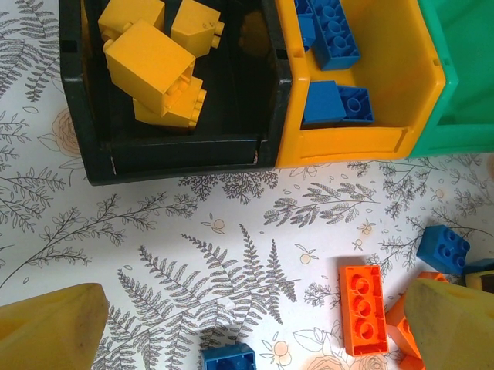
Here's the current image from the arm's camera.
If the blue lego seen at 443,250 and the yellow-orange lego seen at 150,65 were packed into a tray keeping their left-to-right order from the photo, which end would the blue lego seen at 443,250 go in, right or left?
right
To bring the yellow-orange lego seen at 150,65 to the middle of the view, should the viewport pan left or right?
left
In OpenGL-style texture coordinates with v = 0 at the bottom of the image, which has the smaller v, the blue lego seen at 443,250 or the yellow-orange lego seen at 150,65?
the blue lego
